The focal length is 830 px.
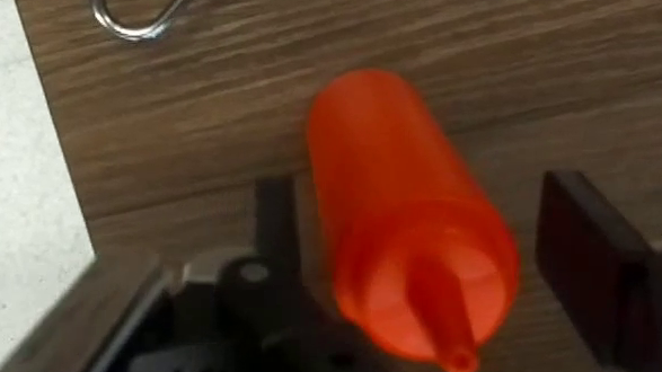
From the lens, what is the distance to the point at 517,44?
23.0cm

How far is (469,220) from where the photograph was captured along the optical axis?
0.492 feet

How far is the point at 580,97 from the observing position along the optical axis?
0.236 metres

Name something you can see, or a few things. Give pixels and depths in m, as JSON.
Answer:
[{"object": "bottle", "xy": [389, 159], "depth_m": 0.168}]

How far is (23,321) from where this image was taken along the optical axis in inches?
39.79

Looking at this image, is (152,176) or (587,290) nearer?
(587,290)

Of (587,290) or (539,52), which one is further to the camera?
(539,52)

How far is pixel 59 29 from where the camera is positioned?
22.3cm

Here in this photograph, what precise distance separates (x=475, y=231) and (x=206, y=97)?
0.352ft

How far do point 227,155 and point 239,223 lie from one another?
0.021 metres

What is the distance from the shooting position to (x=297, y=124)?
0.771ft

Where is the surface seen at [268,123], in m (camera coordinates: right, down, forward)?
(-0.018, -0.018, 0.234)

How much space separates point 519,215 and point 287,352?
0.516ft

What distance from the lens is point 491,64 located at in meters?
0.232

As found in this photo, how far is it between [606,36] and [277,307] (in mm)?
153

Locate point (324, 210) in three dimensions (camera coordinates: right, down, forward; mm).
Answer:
(-2, 5, 179)

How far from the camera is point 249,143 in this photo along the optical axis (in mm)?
236

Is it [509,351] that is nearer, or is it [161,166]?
[161,166]
